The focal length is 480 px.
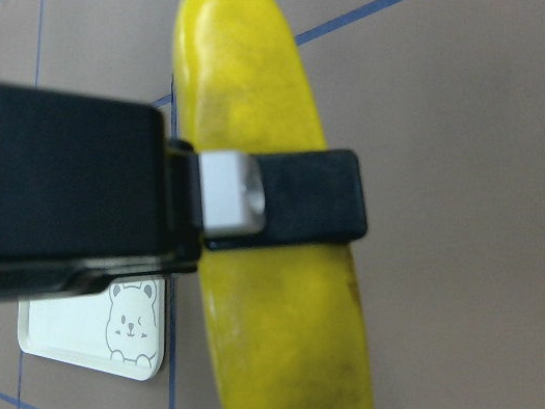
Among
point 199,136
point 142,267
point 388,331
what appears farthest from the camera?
point 388,331

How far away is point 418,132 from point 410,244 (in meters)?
0.08

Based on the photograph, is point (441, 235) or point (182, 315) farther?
point (182, 315)

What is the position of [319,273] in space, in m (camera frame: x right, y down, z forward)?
(0.011, 0.017, 0.116)

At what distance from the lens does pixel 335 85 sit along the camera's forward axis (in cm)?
39.4

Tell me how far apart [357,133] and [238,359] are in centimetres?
29.0

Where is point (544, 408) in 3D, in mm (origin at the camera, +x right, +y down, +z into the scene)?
(154, 116, 281)

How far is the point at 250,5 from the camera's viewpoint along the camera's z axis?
125 millimetres

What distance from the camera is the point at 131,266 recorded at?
0.287ft

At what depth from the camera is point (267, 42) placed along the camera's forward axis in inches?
4.90

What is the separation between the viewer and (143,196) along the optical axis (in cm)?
7.6

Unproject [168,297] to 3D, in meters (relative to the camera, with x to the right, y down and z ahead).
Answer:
(-0.112, 0.101, 0.519)

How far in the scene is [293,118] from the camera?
120 mm

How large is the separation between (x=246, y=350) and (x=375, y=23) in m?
0.33

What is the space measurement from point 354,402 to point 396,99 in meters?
0.28

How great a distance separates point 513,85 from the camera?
0.30 metres

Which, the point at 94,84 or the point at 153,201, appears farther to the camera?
the point at 94,84

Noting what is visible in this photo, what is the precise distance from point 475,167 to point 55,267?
11.66 inches

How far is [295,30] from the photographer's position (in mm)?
429

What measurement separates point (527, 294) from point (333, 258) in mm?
223

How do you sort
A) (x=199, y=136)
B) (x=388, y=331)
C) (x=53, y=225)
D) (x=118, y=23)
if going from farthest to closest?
(x=118, y=23) → (x=388, y=331) → (x=199, y=136) → (x=53, y=225)

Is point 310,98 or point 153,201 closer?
point 153,201

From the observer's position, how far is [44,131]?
69 mm
